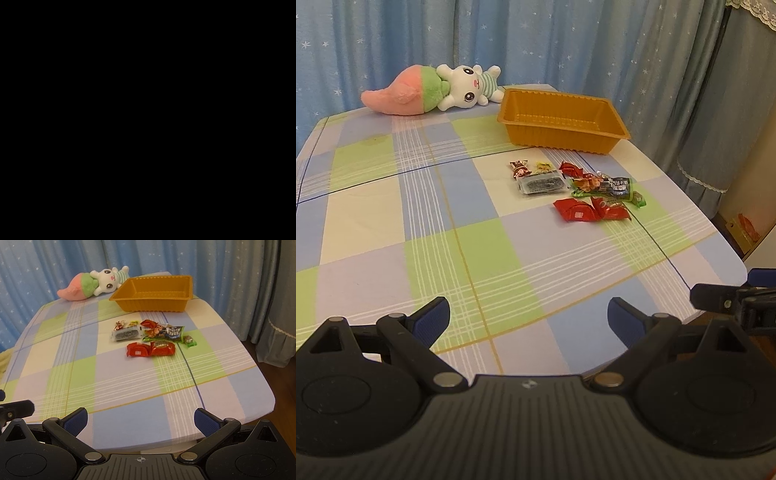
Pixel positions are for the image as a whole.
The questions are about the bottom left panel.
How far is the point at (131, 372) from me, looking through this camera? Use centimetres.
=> 38.0 cm.
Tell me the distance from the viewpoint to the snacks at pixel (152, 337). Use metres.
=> 0.436 m.
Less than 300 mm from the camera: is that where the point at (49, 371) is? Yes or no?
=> No.
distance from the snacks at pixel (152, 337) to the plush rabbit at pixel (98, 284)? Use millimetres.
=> 460 mm.
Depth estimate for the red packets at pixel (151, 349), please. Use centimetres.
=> 38.6 cm.
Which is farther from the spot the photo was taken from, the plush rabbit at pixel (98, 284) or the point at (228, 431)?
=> The plush rabbit at pixel (98, 284).
